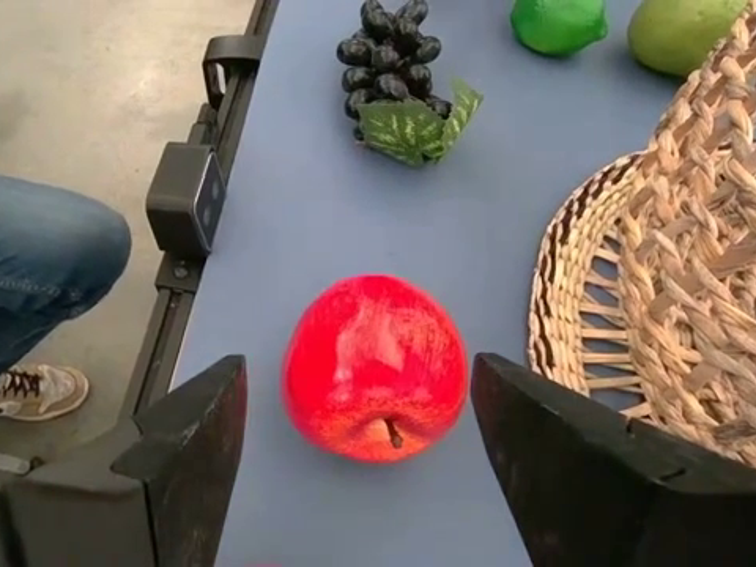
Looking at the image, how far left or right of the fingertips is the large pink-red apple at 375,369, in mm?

14 to the right

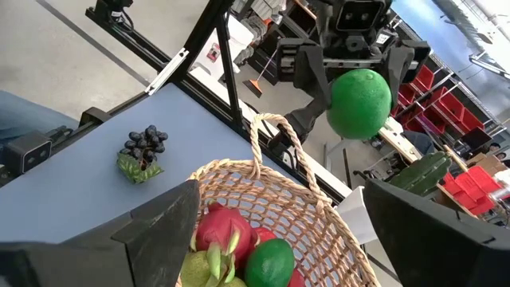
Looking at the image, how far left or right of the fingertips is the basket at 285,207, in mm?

38 to the right

